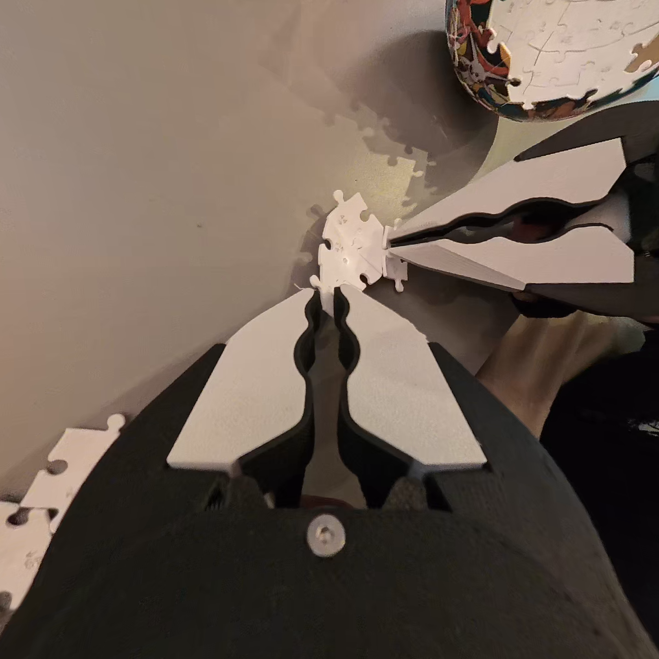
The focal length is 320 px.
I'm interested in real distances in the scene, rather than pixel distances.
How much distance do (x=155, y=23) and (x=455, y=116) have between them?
0.590 feet

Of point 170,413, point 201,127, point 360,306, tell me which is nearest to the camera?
point 170,413

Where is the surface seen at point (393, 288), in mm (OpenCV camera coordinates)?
(37, -25, 183)

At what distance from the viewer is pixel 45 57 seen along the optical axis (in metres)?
0.111

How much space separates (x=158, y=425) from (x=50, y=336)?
0.076m

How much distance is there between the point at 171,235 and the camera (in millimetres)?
130

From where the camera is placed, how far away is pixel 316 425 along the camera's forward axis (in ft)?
0.525

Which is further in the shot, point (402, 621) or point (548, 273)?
point (548, 273)

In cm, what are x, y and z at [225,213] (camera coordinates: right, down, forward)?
(-4.7, -5.3, 14.0)

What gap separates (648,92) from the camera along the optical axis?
0.360m

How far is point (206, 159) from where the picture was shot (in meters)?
0.136

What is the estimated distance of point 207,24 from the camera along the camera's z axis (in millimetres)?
136

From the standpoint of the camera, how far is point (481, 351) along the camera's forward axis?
21.7 centimetres

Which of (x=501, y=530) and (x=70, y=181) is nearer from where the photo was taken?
(x=501, y=530)

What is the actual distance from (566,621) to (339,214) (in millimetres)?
155

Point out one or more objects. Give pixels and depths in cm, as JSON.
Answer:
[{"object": "grey table", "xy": [114, 183], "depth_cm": 12.1}]

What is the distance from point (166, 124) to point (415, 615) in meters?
0.170

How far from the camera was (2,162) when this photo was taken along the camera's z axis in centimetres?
10.6
